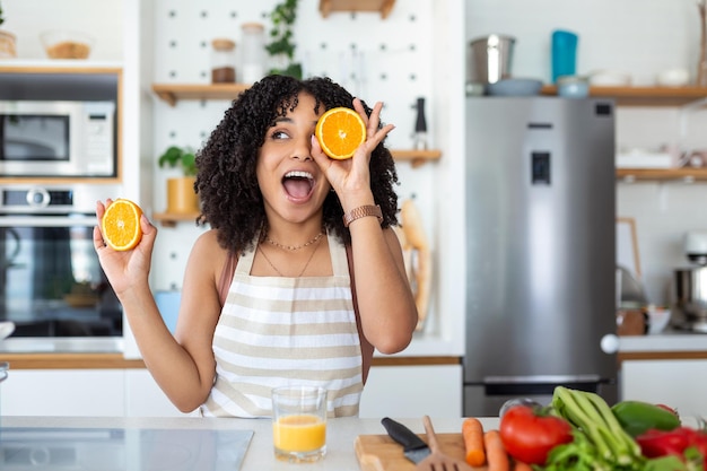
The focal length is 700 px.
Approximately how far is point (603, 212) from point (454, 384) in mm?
939

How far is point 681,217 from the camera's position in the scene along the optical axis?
356cm

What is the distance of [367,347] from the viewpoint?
1.51m

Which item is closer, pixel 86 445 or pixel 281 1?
pixel 86 445

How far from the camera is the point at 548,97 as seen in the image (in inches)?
114

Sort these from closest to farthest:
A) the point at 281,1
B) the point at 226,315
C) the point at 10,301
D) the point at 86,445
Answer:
1. the point at 86,445
2. the point at 226,315
3. the point at 10,301
4. the point at 281,1

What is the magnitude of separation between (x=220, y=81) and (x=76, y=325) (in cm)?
120

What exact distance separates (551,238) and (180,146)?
1.72 meters

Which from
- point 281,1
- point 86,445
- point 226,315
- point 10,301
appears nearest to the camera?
point 86,445

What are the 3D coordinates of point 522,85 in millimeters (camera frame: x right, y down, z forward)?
(727, -647, 3002)

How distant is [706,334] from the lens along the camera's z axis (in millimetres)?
3000

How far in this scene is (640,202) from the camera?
3543 millimetres

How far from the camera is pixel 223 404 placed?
141 centimetres

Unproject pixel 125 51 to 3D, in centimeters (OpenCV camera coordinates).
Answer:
(-93, -75, 286)

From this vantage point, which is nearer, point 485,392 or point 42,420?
point 42,420

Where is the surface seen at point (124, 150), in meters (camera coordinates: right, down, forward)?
(-0.93, -0.34, 2.84)

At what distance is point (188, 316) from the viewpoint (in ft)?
4.70

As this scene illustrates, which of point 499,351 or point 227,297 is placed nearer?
point 227,297

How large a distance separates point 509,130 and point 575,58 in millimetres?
778

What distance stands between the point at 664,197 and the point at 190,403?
292 cm

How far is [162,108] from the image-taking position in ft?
10.6

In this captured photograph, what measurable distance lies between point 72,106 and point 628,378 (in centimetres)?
252

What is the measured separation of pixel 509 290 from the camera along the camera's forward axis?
284cm
